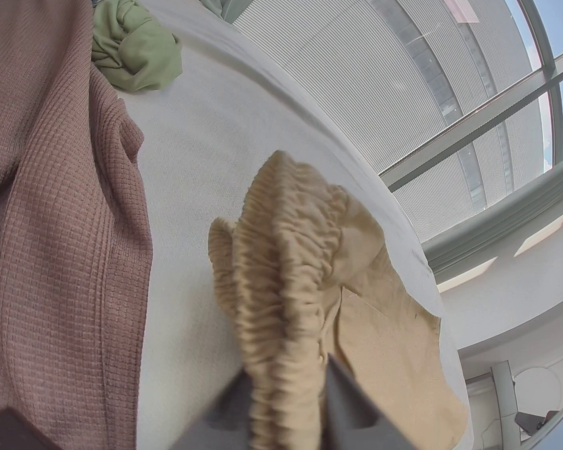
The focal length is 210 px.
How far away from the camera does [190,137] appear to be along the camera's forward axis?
0.482ft

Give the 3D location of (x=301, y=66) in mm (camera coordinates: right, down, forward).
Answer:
(97, -821, 921)

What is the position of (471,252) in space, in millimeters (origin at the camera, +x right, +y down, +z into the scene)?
(1667, 201, 1380)

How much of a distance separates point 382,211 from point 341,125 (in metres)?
0.792

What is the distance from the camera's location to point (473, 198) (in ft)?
3.934

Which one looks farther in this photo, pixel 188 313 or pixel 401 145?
pixel 401 145

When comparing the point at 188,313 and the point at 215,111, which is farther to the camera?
the point at 215,111

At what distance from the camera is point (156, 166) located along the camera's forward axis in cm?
11.2

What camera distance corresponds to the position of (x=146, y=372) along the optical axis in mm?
58

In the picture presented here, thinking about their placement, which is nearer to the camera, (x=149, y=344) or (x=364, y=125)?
(x=149, y=344)

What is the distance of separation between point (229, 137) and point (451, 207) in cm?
174.0

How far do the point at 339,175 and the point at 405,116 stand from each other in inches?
42.74

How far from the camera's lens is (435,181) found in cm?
119.2

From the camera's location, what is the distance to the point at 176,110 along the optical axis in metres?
0.151

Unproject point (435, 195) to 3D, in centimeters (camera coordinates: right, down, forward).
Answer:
(110.1, -23.5, 125.4)

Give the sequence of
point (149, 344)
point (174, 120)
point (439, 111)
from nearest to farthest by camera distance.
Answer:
point (149, 344) → point (174, 120) → point (439, 111)

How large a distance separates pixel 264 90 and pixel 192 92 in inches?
8.42

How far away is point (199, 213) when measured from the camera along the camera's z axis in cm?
11.9

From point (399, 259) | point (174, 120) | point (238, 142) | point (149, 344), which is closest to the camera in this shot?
point (149, 344)

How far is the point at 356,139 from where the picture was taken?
1178mm

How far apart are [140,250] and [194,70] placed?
242mm

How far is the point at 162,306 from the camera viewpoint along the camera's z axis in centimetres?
7.8

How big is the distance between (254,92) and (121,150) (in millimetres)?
291
